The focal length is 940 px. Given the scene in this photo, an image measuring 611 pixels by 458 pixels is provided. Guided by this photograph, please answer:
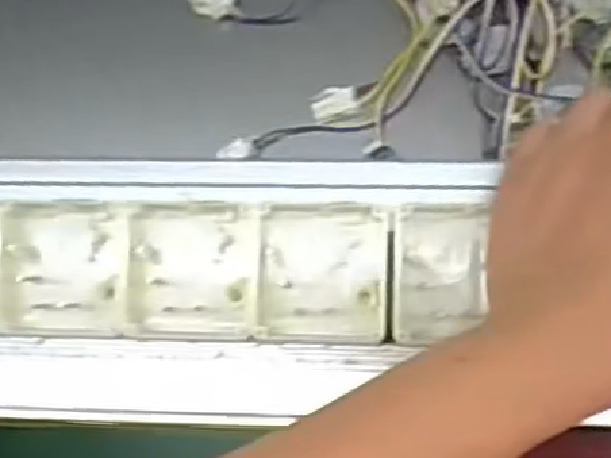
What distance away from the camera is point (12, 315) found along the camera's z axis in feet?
1.186

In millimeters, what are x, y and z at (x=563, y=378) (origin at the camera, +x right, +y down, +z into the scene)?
(80, 47, 289)

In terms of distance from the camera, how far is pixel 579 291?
29.4 centimetres

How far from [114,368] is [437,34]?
0.798 ft

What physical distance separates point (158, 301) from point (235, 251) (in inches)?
1.39

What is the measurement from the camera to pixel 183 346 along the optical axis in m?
0.359

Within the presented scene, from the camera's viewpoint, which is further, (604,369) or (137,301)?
(137,301)

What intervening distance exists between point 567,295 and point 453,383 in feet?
0.148

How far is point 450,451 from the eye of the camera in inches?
11.31

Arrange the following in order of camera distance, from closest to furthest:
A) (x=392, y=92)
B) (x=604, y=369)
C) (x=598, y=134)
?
(x=604, y=369), (x=598, y=134), (x=392, y=92)

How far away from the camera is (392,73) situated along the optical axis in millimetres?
492

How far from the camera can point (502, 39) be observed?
0.475 metres

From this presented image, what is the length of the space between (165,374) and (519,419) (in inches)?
5.57

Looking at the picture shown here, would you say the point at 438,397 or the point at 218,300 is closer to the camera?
the point at 438,397

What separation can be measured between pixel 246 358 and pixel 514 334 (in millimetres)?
112

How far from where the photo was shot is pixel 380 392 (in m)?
0.299

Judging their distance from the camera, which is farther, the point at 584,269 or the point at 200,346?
the point at 200,346

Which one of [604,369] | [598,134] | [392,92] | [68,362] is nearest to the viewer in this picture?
[604,369]

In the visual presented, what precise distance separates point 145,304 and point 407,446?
123 mm

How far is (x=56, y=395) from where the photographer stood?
14.41 inches

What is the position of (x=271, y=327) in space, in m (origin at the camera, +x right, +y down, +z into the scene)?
(-0.013, 0.037, 0.355)

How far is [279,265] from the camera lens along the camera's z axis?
0.371 meters

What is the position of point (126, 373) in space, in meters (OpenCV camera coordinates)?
(-0.069, 0.056, 0.361)
